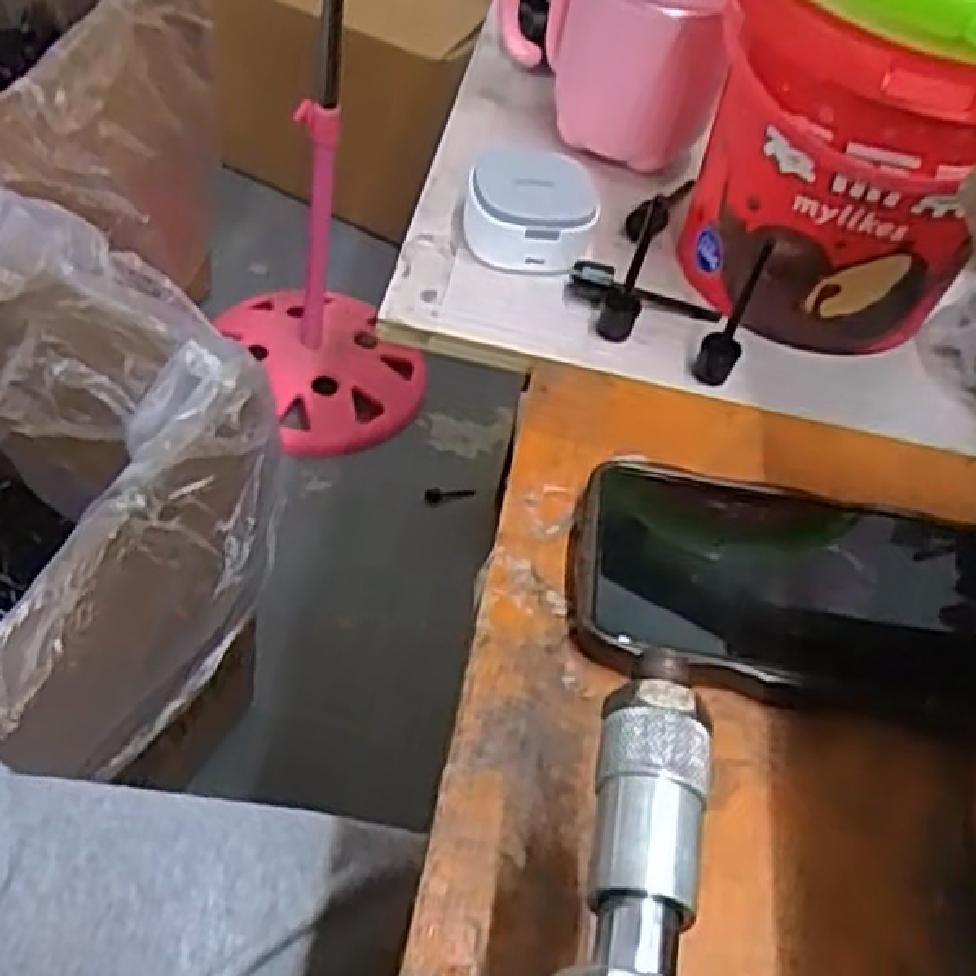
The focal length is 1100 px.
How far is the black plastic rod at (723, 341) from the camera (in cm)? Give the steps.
Endpoints: (774, 239), (696, 380)
Actual size ≈ 6.1 cm
Size in pixels = √((774 − 696)² + (380 − 239)²) = 161 px
Depth = focal length × actual size ÷ size in pixels = 1100 × 6.1 ÷ 161 = 41.7 cm
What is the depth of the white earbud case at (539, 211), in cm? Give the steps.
Endpoints: (462, 210), (600, 210)
Actual size ≈ 5.9 cm
Size in pixels = 600 − 462 = 138 px
Depth = focal length × actual size ÷ size in pixels = 1100 × 5.9 ÷ 138 = 47.0 cm
